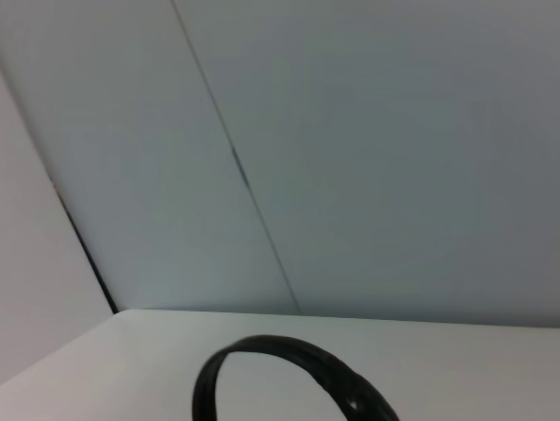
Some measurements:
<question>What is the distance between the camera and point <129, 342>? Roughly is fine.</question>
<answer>77 centimetres</answer>
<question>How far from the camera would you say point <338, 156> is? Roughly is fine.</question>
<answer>54 centimetres</answer>
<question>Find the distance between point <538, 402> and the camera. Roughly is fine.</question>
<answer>38 centimetres</answer>
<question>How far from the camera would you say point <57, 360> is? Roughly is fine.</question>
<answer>81 centimetres</answer>
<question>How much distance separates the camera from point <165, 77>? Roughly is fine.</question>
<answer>64 centimetres</answer>
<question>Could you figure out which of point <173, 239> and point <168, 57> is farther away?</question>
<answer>point <173, 239></answer>
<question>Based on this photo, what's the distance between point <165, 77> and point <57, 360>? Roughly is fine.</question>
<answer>44 centimetres</answer>
